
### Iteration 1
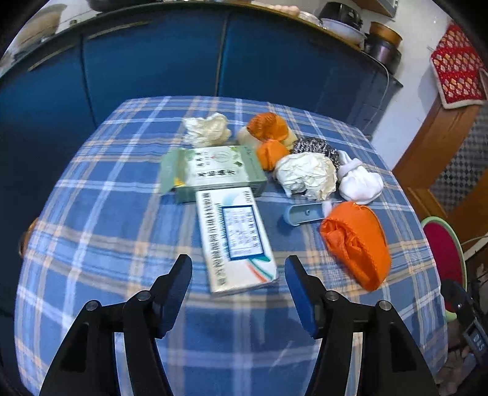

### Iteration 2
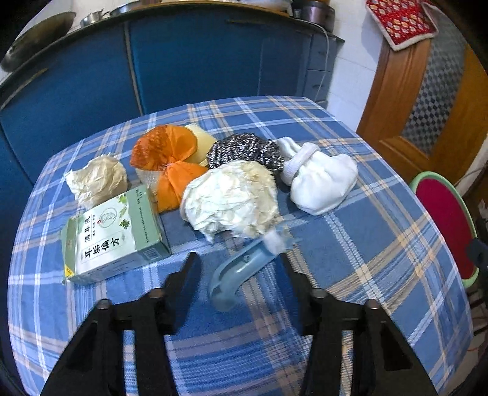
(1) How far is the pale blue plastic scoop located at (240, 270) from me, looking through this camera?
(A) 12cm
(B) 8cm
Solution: A
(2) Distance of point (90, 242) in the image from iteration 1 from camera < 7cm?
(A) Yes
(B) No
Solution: B
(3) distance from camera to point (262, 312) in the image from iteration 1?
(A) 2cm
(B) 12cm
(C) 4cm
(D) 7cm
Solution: B
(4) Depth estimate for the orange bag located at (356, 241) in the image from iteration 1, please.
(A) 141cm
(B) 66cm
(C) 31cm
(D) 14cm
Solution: D
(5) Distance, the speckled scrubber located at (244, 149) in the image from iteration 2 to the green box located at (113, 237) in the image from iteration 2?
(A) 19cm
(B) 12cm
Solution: B
